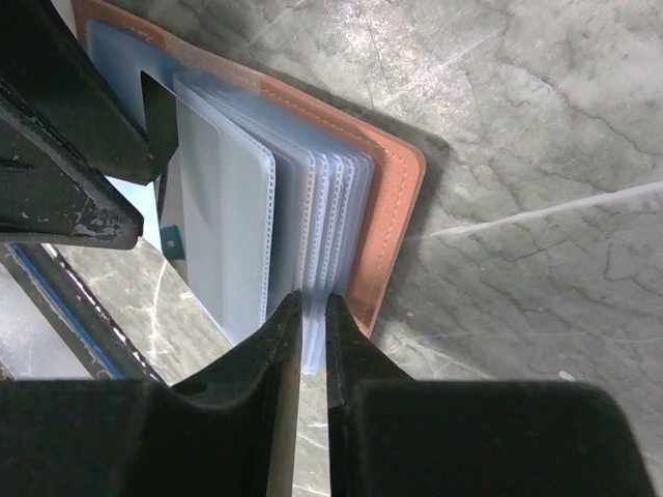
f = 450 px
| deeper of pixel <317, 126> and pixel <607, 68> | pixel <317, 126> |
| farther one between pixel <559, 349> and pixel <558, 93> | pixel <559, 349> |
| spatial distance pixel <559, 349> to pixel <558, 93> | 68 mm |
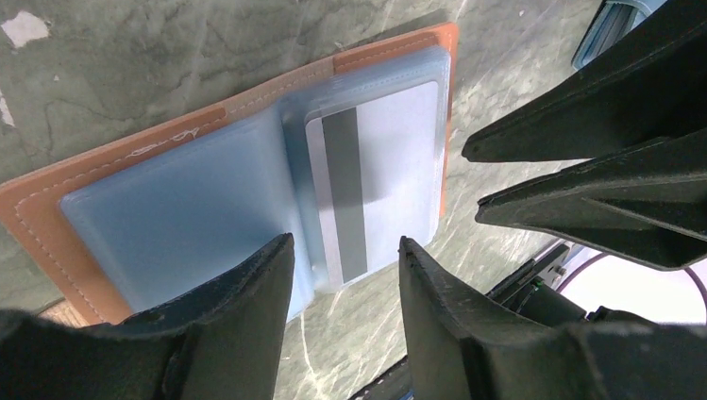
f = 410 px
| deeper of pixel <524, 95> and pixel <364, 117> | pixel <524, 95> |
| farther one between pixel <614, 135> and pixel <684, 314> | pixel <684, 314> |
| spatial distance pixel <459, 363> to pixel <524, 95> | 226 mm |
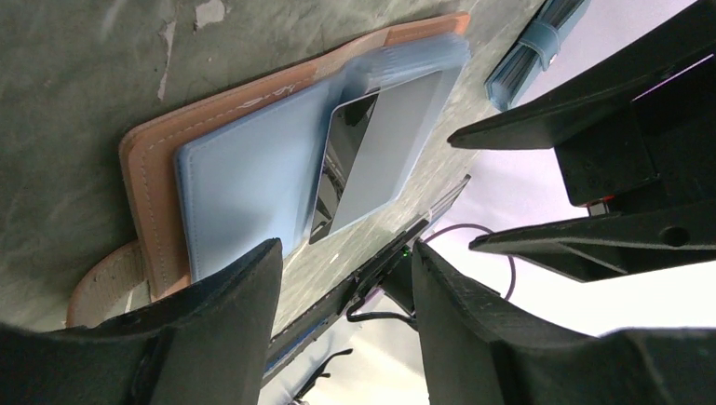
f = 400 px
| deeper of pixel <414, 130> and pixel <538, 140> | pixel <538, 140> |
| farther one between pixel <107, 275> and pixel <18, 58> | pixel <107, 275> |
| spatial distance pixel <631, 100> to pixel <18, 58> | 231 mm |
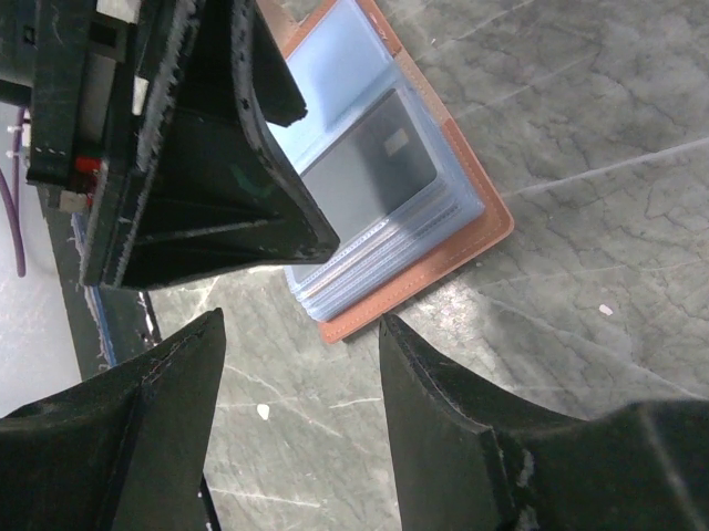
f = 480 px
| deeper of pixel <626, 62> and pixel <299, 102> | pixel <299, 102> |
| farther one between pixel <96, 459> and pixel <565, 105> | pixel <565, 105> |
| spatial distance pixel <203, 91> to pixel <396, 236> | 111 mm |
